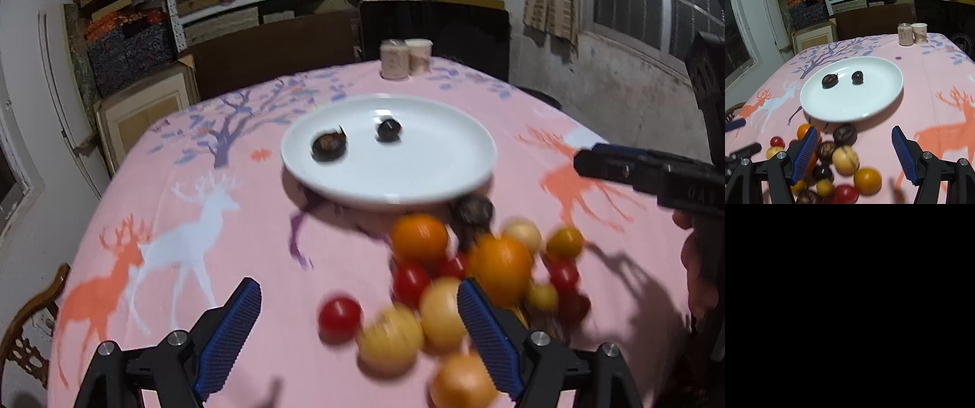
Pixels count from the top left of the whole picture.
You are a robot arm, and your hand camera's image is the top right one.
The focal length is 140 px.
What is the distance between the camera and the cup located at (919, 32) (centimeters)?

45.0 centimeters.

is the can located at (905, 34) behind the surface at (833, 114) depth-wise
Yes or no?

Yes.

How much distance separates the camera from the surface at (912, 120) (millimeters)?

233 millimeters.

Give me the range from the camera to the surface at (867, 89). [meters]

0.327 meters.

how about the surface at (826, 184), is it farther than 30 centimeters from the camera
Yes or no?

No.

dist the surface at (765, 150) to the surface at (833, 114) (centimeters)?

18.6 centimeters.

